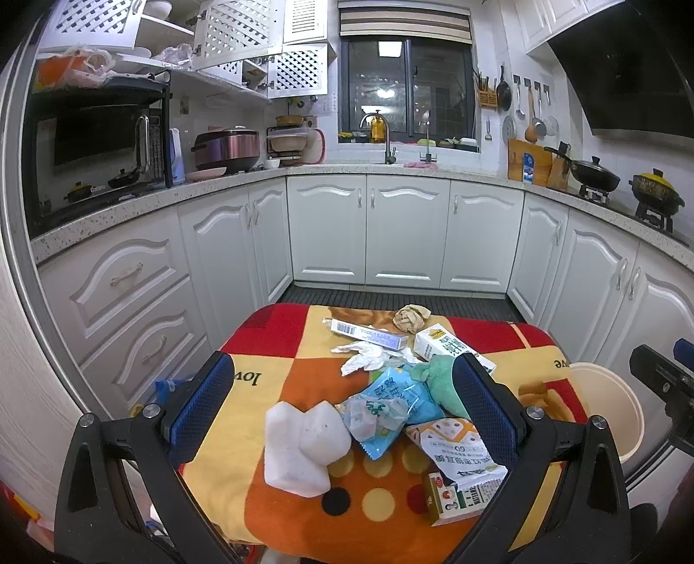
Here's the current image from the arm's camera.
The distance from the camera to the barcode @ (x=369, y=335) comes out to 0.367 m.
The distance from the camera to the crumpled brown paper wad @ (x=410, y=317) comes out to 0.405 m.
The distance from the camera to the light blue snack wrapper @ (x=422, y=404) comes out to 0.264 m.
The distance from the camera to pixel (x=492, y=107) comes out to 1.413 m.
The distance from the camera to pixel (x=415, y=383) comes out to 0.285 m.
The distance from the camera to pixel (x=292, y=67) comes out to 1.272 m.
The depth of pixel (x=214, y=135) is 0.991 m.
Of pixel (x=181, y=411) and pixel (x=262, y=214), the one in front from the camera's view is pixel (x=181, y=411).
